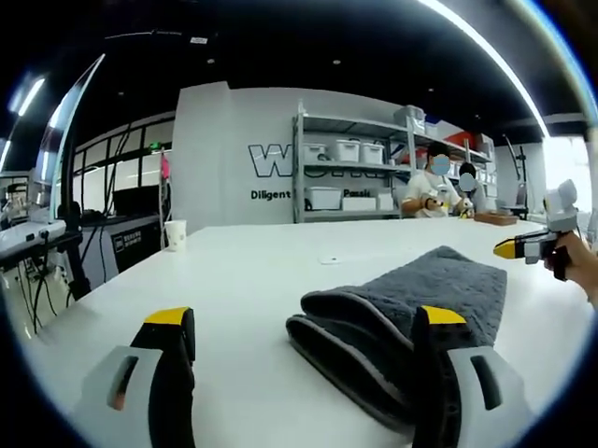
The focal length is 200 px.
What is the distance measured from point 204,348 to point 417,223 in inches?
41.62

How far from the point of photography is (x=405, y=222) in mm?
963

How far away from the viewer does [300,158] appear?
199.3cm

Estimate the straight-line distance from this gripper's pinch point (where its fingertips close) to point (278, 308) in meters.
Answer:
0.133

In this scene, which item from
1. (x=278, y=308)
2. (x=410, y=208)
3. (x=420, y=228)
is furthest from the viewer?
(x=410, y=208)

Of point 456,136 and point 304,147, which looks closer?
point 304,147

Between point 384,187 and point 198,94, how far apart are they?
3.170 meters

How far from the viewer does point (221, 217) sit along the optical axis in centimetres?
244.3

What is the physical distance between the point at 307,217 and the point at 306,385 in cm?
246.1

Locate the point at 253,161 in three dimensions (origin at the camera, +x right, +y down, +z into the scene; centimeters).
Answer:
(-66.4, -83.6, 253.0)

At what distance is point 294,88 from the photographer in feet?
8.225

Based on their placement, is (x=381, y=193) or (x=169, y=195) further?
(x=381, y=193)

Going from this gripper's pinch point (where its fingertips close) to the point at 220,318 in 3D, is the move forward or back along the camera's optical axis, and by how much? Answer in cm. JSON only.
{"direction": "forward", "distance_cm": 8.2}

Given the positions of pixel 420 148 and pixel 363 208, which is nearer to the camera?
pixel 363 208

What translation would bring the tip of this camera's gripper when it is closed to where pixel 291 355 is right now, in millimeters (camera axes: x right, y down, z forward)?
(-8, 72, 30)

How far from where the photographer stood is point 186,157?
2.197m

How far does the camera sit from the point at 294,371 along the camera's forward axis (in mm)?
132

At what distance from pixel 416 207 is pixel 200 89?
3.078 m

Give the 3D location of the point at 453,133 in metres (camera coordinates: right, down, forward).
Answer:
(3.430, -2.043, 3.171)

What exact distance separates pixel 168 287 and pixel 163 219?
2.391 m

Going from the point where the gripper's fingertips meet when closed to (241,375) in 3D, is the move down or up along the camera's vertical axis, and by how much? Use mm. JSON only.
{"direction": "down", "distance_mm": 78}

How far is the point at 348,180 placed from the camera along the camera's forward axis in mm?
2798

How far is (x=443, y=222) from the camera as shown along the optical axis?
0.925 meters

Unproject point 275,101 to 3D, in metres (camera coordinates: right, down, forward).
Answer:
(-0.403, -1.776, 2.481)

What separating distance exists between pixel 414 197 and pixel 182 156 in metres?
2.706

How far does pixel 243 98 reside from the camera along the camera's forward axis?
7.786 ft

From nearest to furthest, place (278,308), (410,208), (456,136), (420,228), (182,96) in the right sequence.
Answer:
(278,308) < (420,228) < (410,208) < (182,96) < (456,136)
